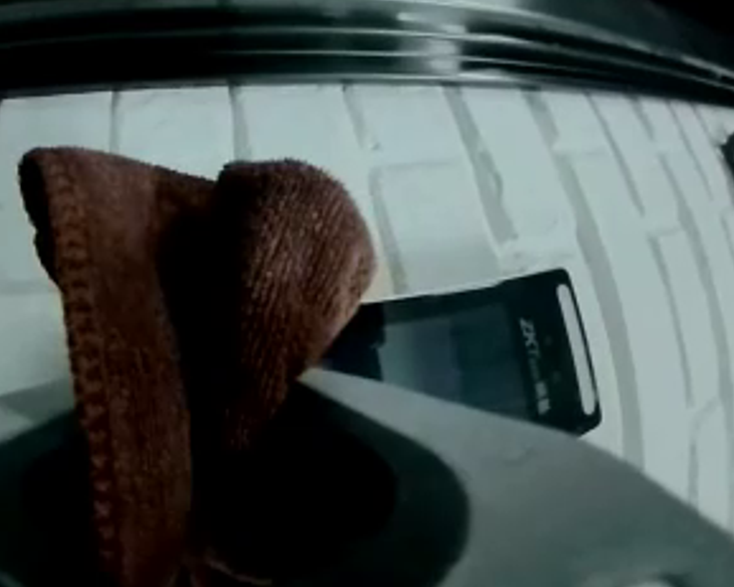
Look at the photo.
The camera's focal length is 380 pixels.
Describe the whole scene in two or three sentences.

A folded reddish-brown item with a stitched edge fills the left foreground, above a grey and black surface that may be part of the gripper. Behind it is a white brick-patterned surface with a black rectangular device that has a dark screen and white lettering. A dark band with shiny lines runs across the top of the dim, slightly blurry picture.

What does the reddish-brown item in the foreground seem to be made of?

It seems to be made of a soft, fuzzy fabric, like towelling.

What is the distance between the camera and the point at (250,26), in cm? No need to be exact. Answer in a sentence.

The point at (250,26) appears at a camera distance of 15 cm.

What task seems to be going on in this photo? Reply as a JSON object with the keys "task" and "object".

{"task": "holding or moving a piece of fabric", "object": "reddish-brown cloth"}

